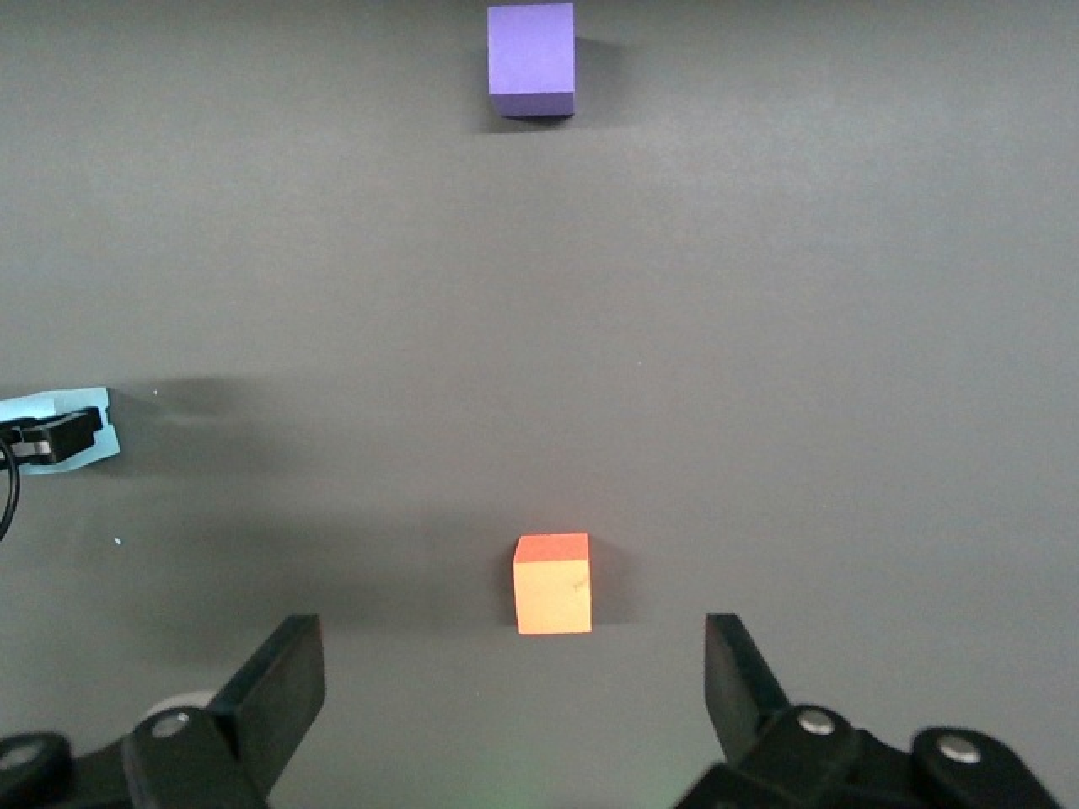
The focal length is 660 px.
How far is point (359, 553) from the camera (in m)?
0.60
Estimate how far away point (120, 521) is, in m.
0.61
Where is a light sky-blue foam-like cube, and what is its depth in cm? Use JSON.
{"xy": [81, 400], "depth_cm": 56.4}
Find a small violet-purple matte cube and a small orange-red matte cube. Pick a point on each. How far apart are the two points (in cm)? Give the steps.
Small violet-purple matte cube: pixel (531, 58), depth ≈ 46.6 cm
Small orange-red matte cube: pixel (555, 583), depth ≈ 53.0 cm
Difference across the image ≈ 39.5 cm
Depth difference = 53.0 - 46.6 = 6.4 cm
Straight-line distance = sqrt(difference across the image^2 + depth difference^2) = sqrt(39.5^2 + 6.4^2) = 40.0 cm
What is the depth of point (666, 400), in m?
0.56
